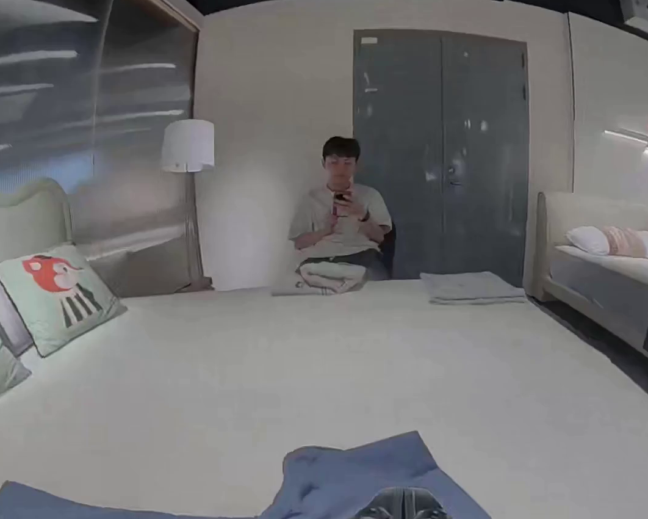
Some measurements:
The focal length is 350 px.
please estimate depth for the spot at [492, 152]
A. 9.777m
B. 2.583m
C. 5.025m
B
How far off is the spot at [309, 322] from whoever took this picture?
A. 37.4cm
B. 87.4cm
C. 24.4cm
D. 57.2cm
B
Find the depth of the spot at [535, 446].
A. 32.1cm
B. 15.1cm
A
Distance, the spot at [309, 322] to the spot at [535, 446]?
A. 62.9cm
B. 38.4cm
A
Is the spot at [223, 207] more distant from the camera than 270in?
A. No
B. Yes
A
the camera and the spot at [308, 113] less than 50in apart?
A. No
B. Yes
A
